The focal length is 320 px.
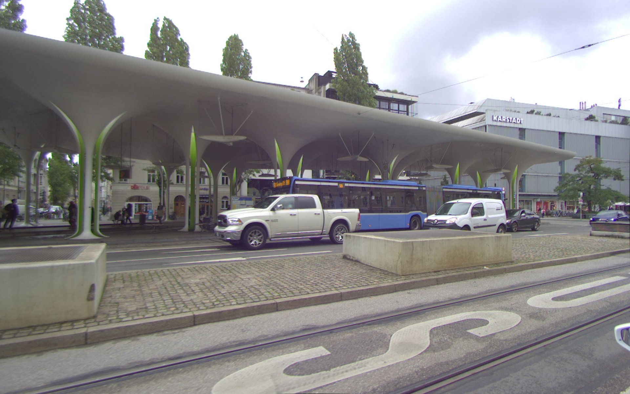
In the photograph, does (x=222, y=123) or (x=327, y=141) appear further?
(x=327, y=141)

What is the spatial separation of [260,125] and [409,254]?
51.3 feet

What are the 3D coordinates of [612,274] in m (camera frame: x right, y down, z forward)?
(6.24, 1.53, 6.84)

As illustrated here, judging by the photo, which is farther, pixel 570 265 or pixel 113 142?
pixel 113 142

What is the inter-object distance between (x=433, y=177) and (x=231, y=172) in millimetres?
55060

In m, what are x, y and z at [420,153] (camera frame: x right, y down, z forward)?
(10.33, -4.44, 32.24)

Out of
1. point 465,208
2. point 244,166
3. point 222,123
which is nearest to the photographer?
point 465,208

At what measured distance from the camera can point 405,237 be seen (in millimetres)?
6359

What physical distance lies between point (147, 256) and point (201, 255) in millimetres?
1377

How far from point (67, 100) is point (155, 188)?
115 feet

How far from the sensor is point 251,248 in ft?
35.0

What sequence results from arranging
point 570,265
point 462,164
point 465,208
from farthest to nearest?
1. point 462,164
2. point 465,208
3. point 570,265

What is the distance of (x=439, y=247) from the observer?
682 cm

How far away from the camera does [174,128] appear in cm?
1950

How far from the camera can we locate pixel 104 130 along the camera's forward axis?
15099mm

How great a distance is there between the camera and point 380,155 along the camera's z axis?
1037 inches

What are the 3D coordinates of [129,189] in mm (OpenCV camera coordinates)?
(-26160, -1243, 45013)

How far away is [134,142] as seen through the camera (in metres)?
31.4

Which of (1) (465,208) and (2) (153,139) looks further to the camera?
(2) (153,139)

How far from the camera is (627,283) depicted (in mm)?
6079

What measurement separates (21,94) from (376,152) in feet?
72.0

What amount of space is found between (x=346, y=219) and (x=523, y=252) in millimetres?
6140

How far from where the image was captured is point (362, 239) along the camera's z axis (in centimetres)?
727
